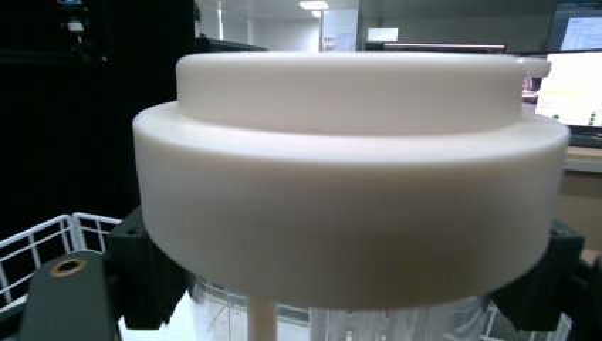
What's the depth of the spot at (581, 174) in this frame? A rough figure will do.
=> Maybe 129 cm.
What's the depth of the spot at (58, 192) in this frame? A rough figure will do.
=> Maybe 112 cm.
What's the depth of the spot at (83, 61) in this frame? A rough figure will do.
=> Maybe 109 cm.
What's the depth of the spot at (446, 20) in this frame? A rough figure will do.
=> Maybe 369 cm.
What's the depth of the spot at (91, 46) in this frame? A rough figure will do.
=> Maybe 111 cm.
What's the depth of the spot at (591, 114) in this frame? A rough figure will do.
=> Maybe 149 cm.
